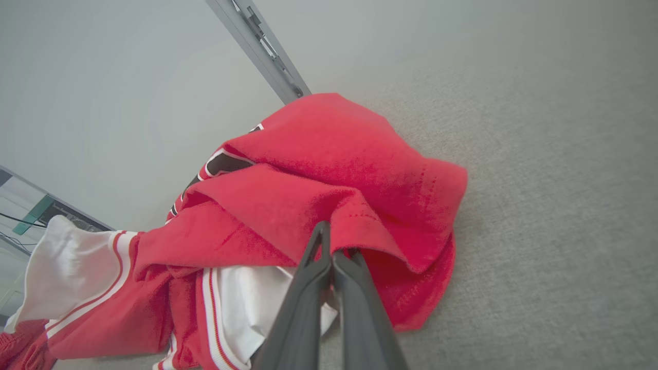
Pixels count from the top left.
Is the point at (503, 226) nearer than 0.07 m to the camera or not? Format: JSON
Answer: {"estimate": false}
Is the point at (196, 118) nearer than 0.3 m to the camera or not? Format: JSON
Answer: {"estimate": false}
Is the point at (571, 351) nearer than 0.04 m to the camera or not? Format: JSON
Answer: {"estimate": false}
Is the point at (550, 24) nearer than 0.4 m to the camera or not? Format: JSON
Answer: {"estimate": true}
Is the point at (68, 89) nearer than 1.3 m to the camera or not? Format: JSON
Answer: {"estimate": true}
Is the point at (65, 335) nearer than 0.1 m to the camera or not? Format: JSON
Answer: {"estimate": false}
